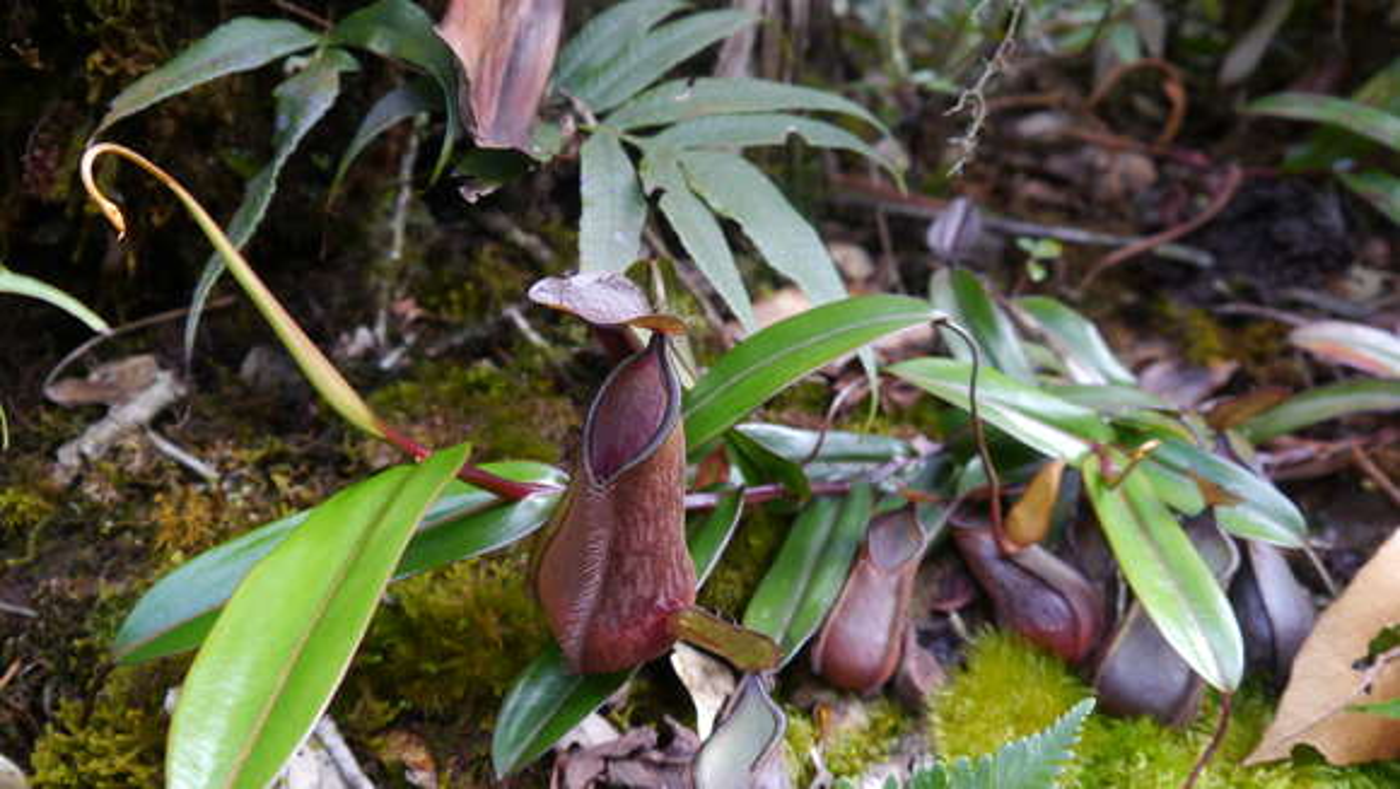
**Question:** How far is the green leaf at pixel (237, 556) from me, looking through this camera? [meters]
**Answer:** Looks like 0.363 meters.

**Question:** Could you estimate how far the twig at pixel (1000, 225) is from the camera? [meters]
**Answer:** It's about 0.636 meters away.

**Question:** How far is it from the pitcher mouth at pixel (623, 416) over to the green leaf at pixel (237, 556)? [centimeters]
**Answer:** 11.2 centimeters

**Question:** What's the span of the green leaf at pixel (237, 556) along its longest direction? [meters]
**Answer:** 0.118 meters.

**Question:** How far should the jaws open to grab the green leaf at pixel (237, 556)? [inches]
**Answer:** Just about 1.1 inches.

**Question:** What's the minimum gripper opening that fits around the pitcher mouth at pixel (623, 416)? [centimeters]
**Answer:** About 1.9 centimeters across.

